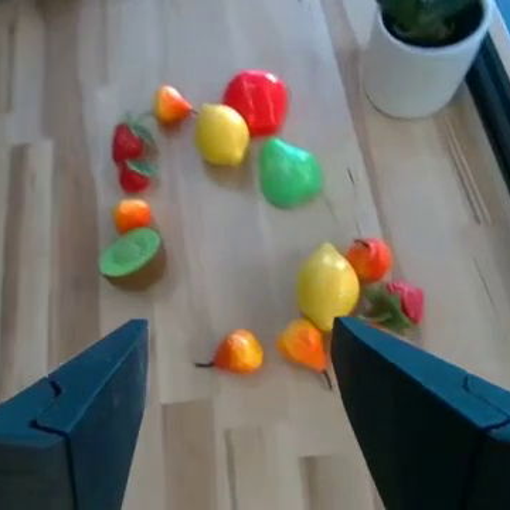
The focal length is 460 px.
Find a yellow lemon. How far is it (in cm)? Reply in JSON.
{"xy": [326, 278], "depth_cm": 30.2}
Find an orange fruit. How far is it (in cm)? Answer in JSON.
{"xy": [133, 210], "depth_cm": 35.8}
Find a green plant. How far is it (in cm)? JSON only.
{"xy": [427, 21], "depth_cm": 30.9}
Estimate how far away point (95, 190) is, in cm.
40.1
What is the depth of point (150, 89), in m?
0.428
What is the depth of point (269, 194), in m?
0.363
